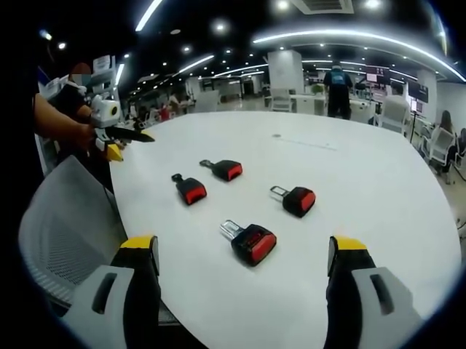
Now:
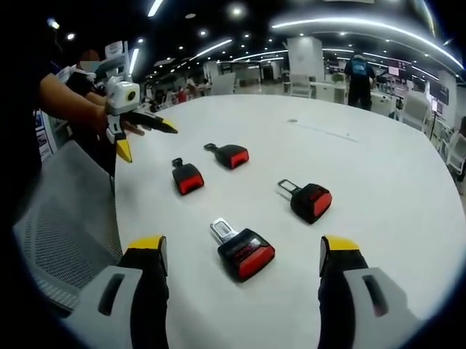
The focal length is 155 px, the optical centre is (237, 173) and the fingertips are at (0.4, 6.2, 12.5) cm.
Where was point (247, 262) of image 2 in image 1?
[257, 247]
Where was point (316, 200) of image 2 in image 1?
[303, 198]
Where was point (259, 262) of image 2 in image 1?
[267, 246]
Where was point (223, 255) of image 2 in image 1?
[236, 245]
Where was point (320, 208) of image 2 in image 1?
[306, 204]
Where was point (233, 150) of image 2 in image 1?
[228, 165]
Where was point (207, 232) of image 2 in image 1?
[217, 232]
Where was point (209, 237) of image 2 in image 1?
[219, 235]
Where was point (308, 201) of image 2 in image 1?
[296, 200]
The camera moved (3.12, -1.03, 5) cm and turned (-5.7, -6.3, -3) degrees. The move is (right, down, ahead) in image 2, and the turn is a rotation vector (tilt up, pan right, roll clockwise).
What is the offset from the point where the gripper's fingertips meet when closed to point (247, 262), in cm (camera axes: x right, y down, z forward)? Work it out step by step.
Same point in image 1: (257, 247)
Lens distortion: too large to triangulate
Depth ~ 13.3 cm
Right of the camera ~ 1.0 cm
Down from the camera ~ 8.7 cm
From the fingertips = (right, down, depth) - fingertips = (1.0, 8.7, 13.3) - (0.4, 6.2, 12.5) = (0.6, 2.5, 0.8) cm
Between the fingers? no
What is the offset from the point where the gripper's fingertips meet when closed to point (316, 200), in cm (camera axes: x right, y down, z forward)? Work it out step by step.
Same point in image 1: (303, 198)
Lens distortion: small
With the camera's turn undone = (303, 198) rotated by (5.7, 6.3, 3) degrees = (322, 187)
Parallax in y = 187 - 200 = -13 px
Pixels from centre = 187 - 173 = 14 px
Depth = (focal length * move down - pixels from centre * move ahead) / parallax = (155 * (-1.03) - 14 * 5) / (-13) = (-159.65 - 70) / (-13) = -229.65 / (-13) = 17.7 cm
Right of the camera ~ 10.1 cm
Down from the camera ~ 3.5 cm
From the fingertips = (right, down, depth) - fingertips = (10.1, 3.5, 17.7) - (0.4, 6.2, 12.5) = (9.7, -2.7, 5.2) cm
Between the fingers? no
